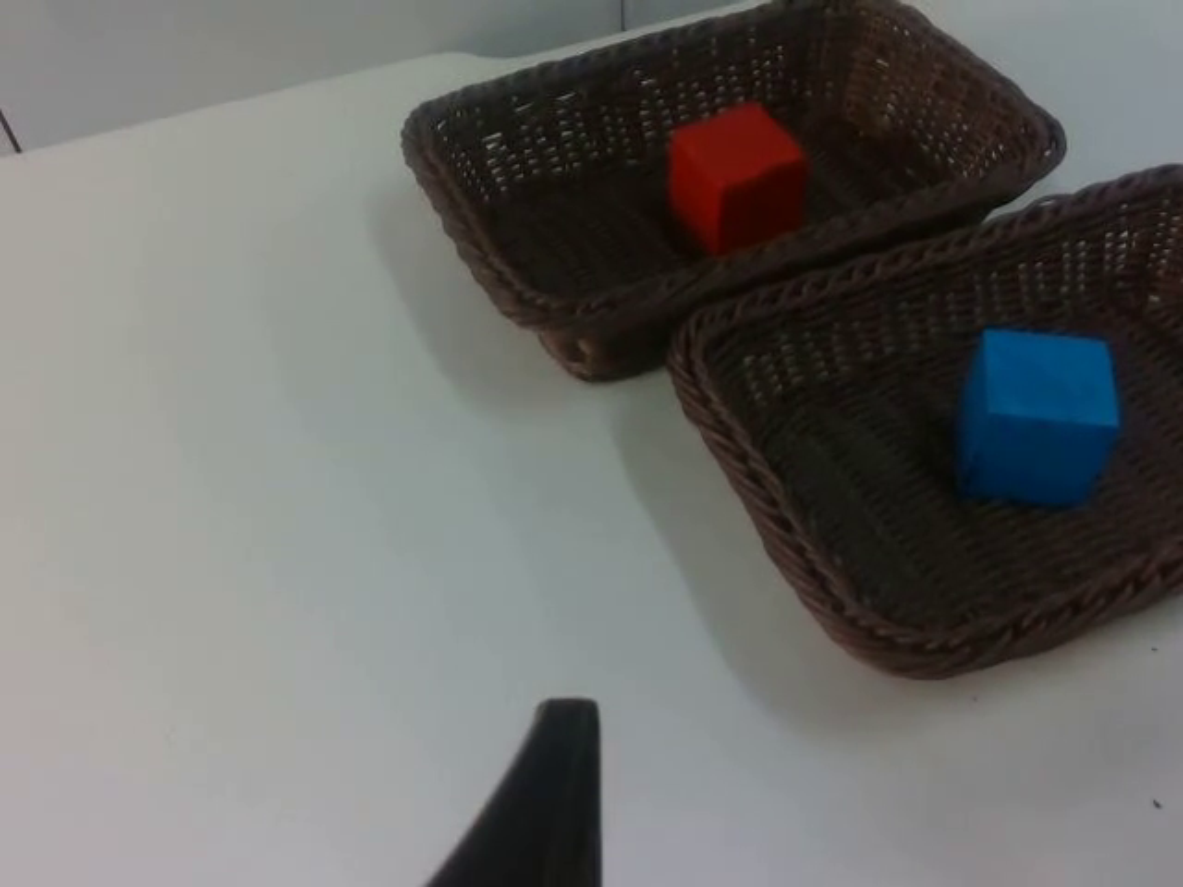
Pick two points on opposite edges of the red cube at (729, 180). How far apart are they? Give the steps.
Actual size ≈ 7.2 cm
Opposite edges: (670, 202), (802, 154)
Size in pixels = √((802 − 670)² + (202 − 154)²) = 140 px
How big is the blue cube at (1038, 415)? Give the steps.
Actual size ≈ 7.0 cm
Opposite edges: (1028, 503), (1049, 332)
Size in pixels = √((1049 − 1028)² + (503 − 332)²) = 172 px
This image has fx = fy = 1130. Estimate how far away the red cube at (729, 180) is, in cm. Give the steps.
Depth = focal length × actual size ÷ size in pixels = 1130 × 7.2 ÷ 140 = 58.1 cm
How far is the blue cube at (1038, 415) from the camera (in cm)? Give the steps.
Depth = focal length × actual size ÷ size in pixels = 1130 × 7.0 ÷ 172 = 46.0 cm
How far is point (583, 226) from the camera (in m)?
0.60
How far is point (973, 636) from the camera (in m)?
0.38
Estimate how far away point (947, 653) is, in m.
0.38
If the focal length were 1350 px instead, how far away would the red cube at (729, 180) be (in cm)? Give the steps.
Depth = focal length × actual size ÷ size in pixels = 1350 × 7.2 ÷ 140 = 69.4 cm
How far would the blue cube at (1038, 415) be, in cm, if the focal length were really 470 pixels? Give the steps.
Depth = focal length × actual size ÷ size in pixels = 470 × 7.0 ÷ 172 = 19.1 cm
